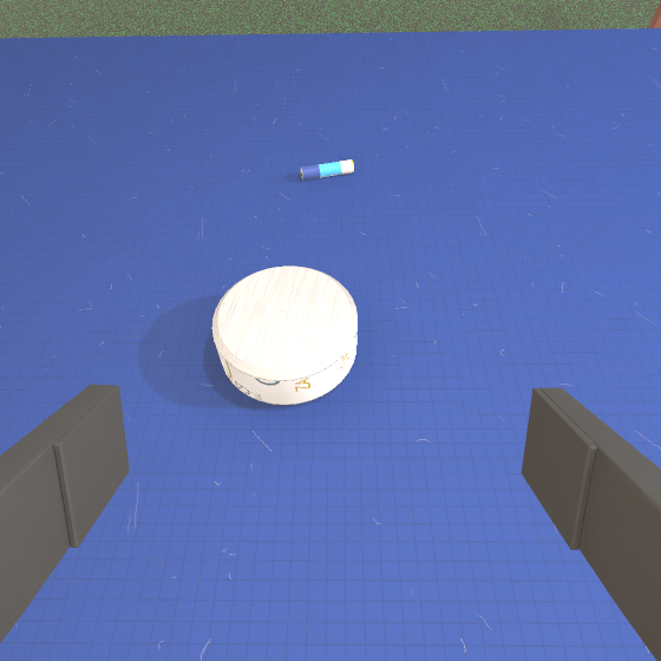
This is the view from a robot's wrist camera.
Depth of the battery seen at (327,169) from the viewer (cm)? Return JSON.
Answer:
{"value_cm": 42.1}
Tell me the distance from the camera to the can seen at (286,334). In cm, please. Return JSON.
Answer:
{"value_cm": 28.5}
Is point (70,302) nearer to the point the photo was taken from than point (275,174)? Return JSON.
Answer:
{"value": true}
